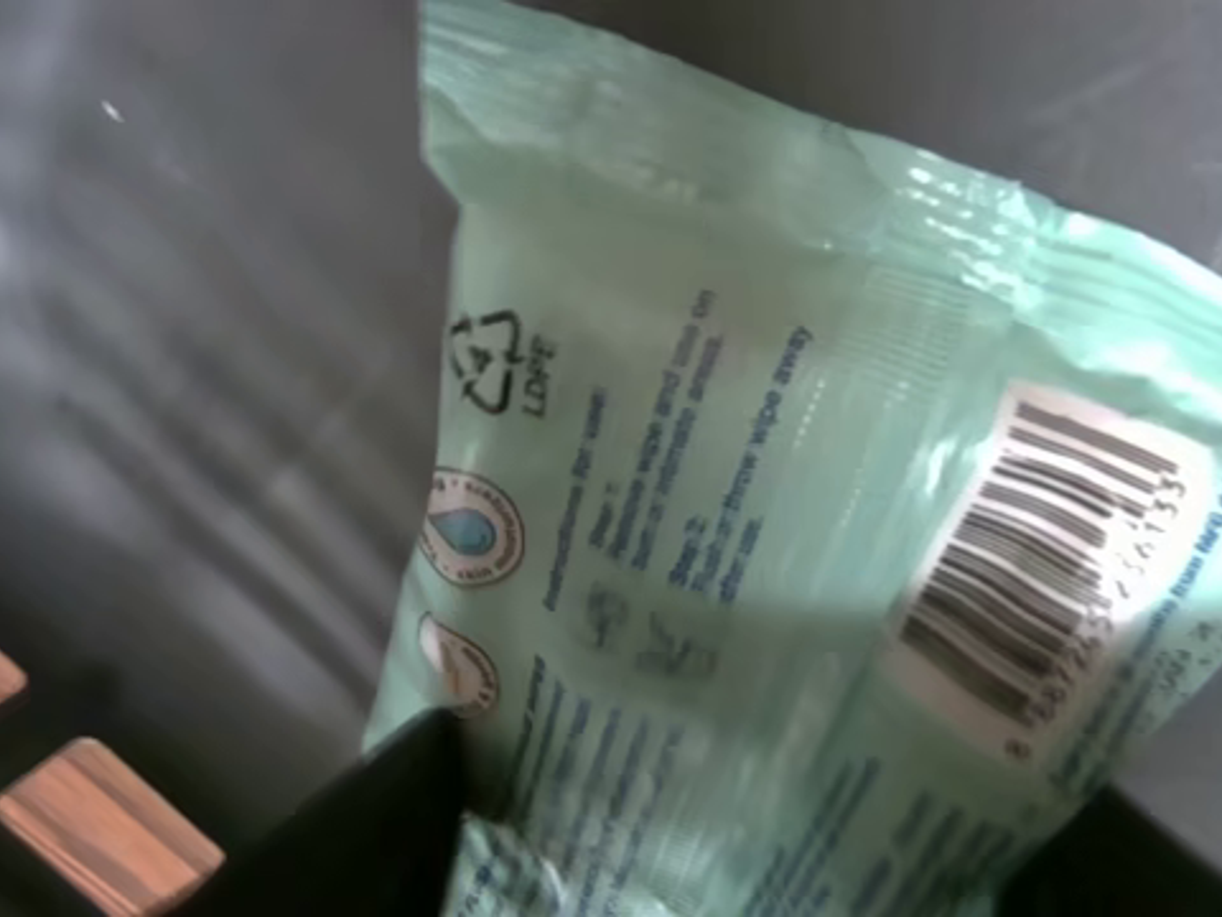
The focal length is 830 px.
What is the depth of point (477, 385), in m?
0.079
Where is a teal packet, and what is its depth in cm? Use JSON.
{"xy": [902, 472], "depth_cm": 7.5}
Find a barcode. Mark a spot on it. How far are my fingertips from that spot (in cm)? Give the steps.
Where the fingertips would meet: at (697, 754), depth ≈ 9.5 cm
Barcode: at (1078, 497), depth ≈ 7.1 cm
Forward = object depth - fingertip depth = 7.1 - 9.5 = -2.4 cm
Right of the fingertips ≈ 3.3 cm
Down from the fingertips ≈ -3.1 cm
Straight-line distance = √(forward² + right² + down²) = √((-2.4)² + 3.3² + (-3.1)²) = 5.1 cm
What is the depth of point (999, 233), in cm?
7.3
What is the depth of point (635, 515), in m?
0.078
